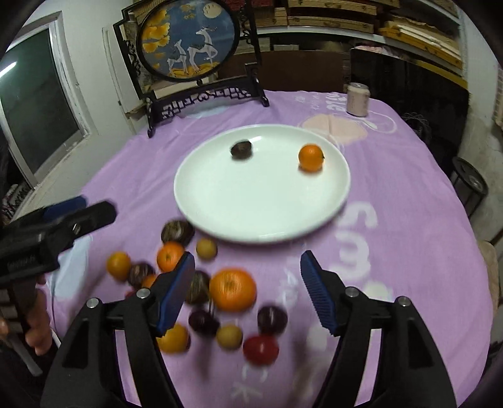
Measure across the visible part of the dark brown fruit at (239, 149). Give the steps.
Physical span ≈ 3.6 cm
Edges: (230, 149), (251, 149)
Span in pixels = 251 - 230 = 21 px
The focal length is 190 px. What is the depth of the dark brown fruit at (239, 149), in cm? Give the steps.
Distance from the camera = focal length × physical span / span in pixels = 190 × 3.6 / 21 = 32.6 cm
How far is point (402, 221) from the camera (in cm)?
20.2
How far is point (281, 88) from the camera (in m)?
1.064
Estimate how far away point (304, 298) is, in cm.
17.2
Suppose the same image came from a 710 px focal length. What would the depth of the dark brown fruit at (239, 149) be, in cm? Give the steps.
Distance from the camera = focal length × physical span / span in pixels = 710 × 3.6 / 21 = 121.7 cm
